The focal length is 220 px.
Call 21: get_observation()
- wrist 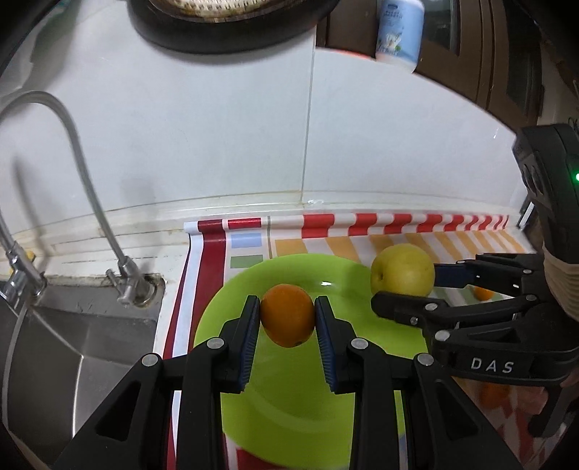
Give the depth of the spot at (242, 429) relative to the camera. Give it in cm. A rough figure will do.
roughly 12 cm
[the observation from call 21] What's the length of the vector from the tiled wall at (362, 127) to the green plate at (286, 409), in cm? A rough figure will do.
roughly 31 cm
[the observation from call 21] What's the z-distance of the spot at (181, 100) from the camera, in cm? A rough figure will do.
roughly 18 cm
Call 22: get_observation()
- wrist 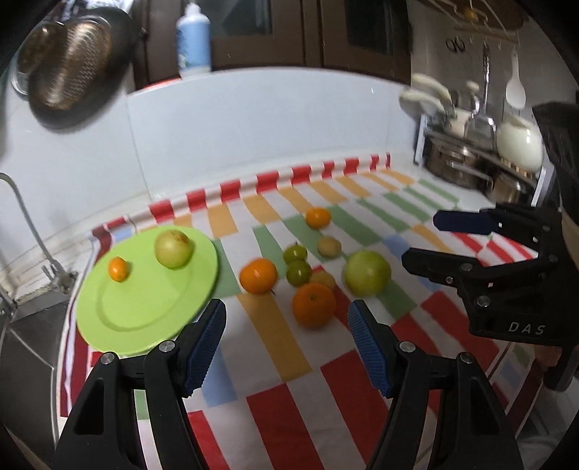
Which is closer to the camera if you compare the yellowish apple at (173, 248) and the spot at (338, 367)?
the spot at (338, 367)
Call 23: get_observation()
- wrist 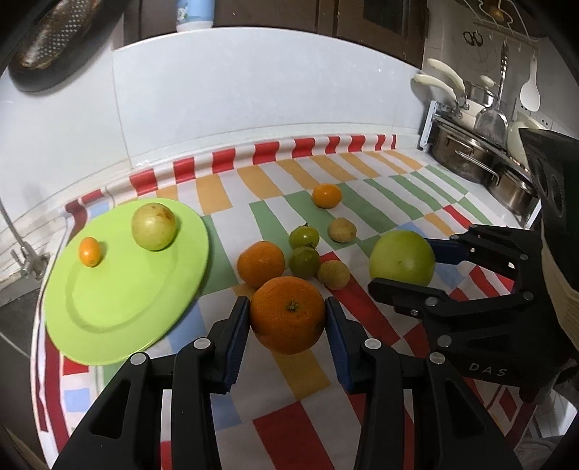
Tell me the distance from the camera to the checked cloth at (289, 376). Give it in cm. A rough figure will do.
roughly 14 cm
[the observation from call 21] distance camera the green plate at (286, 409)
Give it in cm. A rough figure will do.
roughly 14 cm
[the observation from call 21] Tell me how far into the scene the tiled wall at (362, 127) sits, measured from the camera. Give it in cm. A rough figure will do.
roughly 24 cm
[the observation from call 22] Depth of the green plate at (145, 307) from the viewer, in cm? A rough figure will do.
roughly 22 cm
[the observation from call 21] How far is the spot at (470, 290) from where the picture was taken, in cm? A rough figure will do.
roughly 24 cm
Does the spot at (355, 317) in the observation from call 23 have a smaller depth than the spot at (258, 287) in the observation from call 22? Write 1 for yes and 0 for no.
1
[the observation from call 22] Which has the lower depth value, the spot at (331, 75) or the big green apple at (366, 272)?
the big green apple at (366, 272)
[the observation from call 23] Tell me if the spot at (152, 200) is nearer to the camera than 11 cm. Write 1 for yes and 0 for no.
0
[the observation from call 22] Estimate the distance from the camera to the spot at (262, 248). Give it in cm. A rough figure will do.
roughly 30 cm
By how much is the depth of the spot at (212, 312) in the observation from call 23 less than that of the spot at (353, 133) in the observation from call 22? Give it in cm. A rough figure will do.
30 cm
